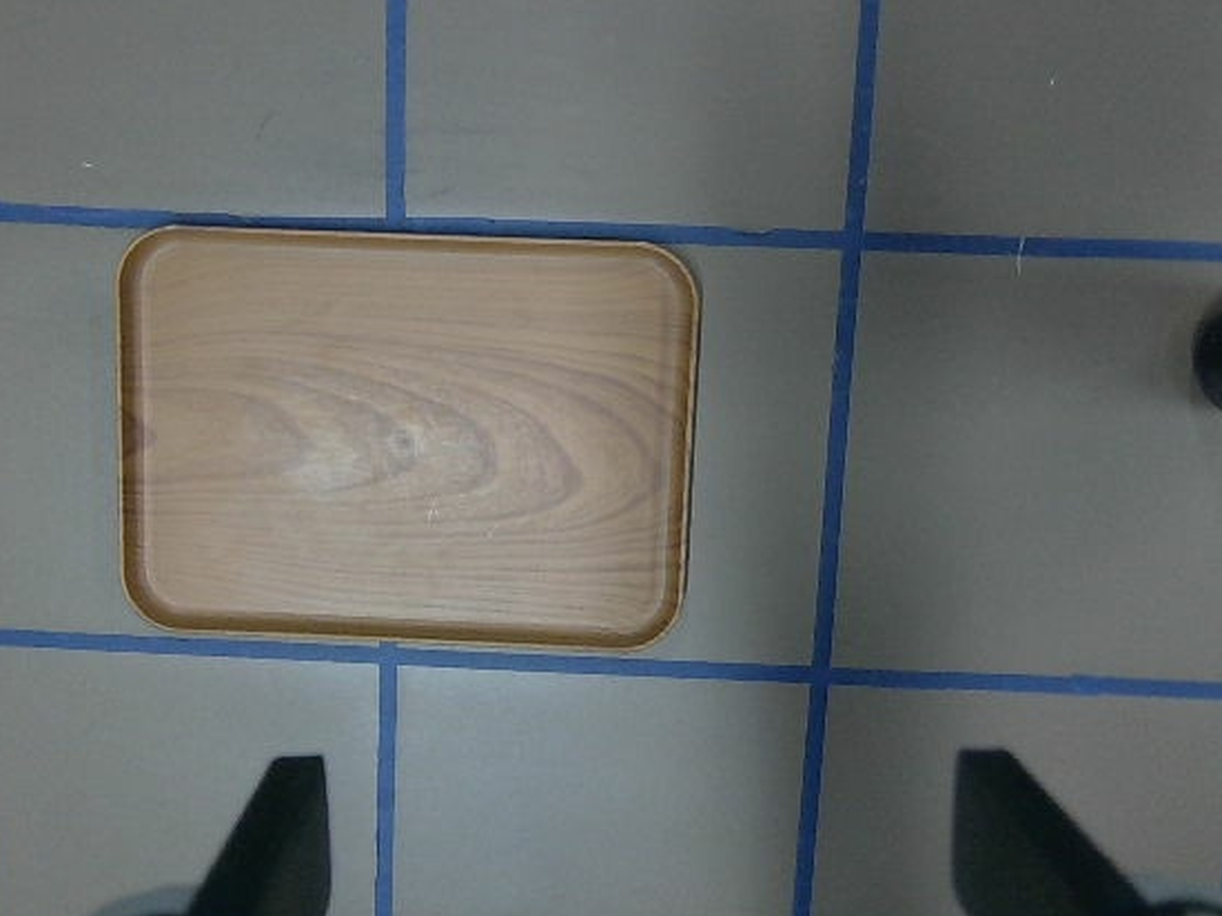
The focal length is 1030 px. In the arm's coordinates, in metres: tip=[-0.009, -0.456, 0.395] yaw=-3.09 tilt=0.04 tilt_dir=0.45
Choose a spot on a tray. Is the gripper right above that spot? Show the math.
Tray: pixel (411, 438)
Spot straight below the gripper: (605, 423)
Error right in the image ~ -0.105 m
Error up in the image ~ -0.007 m
Image right, in the arm's axes = (cos(yaw), sin(yaw)) = (cos(-3.09), sin(-3.09)) = (-0.999, -0.052)
Image up, in the arm's axes = (-sin(yaw), cos(yaw)) = (0.052, -0.999)
Move = error right * image right + error up * image up = -0.105 * (-0.999, -0.052) + (-0.007) * (0.052, -0.999) = (0.105, 0.012) m
New position = tip + move = (-0.009, -0.456) + (0.105, 0.012) = (0.096, -0.444) m
Distance to move = sqrt(0.105**2 + 0.012**2) = 0.106 m
Lined up (within 0.02 m)? 0.106 >= 0.02, so no
